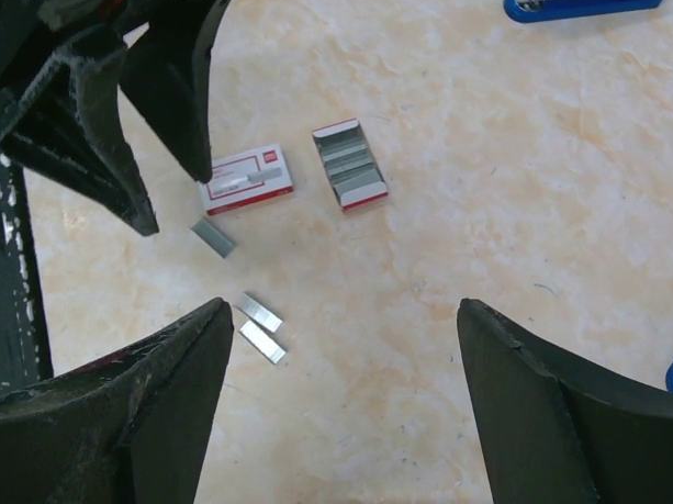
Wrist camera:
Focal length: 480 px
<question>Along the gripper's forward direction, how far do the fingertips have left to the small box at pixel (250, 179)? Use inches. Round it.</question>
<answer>about 8 in</answer>
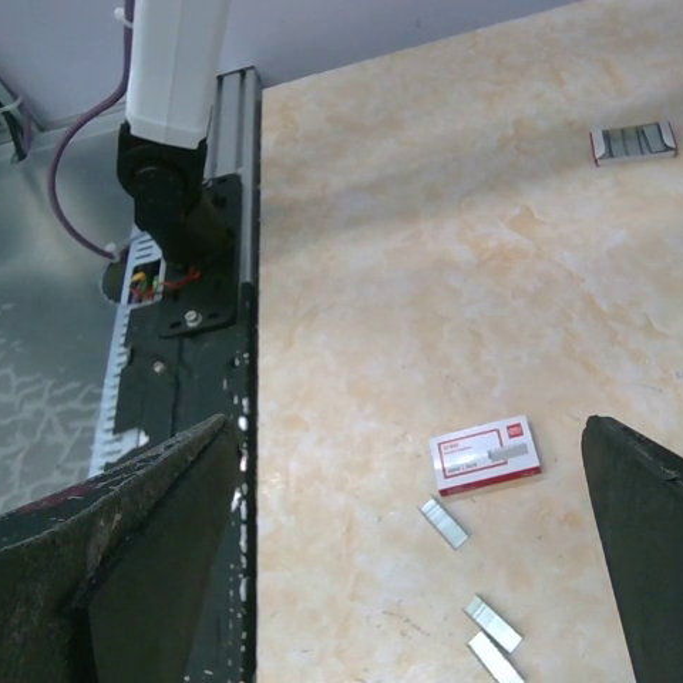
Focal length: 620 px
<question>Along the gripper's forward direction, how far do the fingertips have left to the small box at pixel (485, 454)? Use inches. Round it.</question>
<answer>about 5 in</answer>
